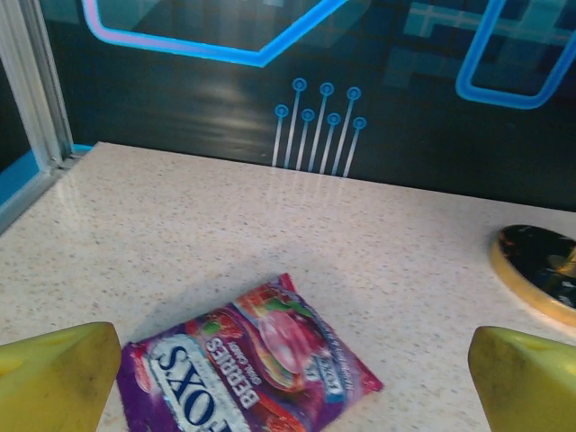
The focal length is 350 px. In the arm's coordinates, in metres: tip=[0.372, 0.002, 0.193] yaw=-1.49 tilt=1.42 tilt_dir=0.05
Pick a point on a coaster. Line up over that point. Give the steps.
Coaster: at (533, 258)
Going straight down, the gripper lands: below the image
Error right in the image ≈ 0.314 m
Error up in the image ≈ 0.251 m
Image right, in the arm's axes = (cos(yaw), sin(yaw)) = (cos(-1.49), sin(-1.49)) = (0.081, -0.997)
Image up, in the arm's axes = (-sin(yaw), cos(yaw)) = (0.997, 0.081)
Move = error right × image right + error up × image up = 0.314 × (0.081, -0.997) + 0.251 × (0.997, 0.081) = (0.276, -0.293) m
Target = tip + move = (0.372, 0.002) + (0.276, -0.293) = (0.648, -0.291) m
Distance to move = √(0.276² + (-0.293)²) = 0.403 m
Lined up already (within 0.02 m)? 0.403 ≥ 0.02, so no
